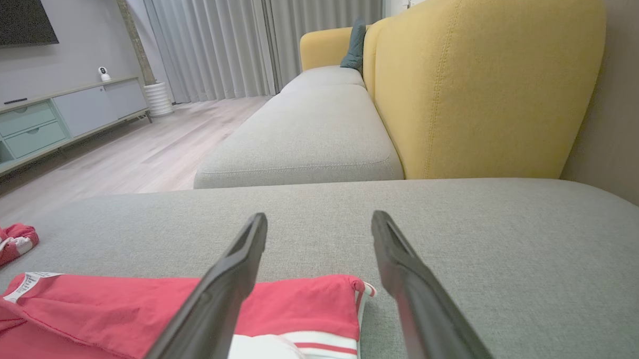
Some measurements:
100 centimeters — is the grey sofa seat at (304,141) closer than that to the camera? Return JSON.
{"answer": true}
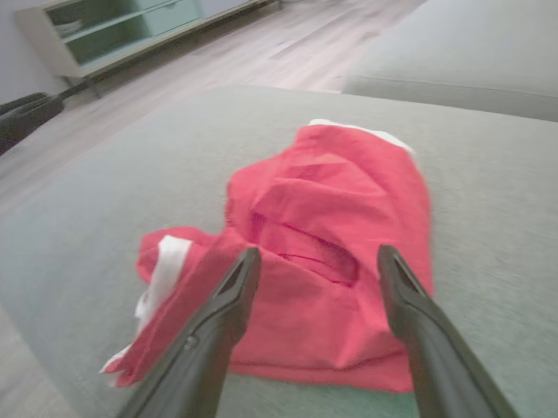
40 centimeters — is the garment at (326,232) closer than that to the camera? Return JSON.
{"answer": true}
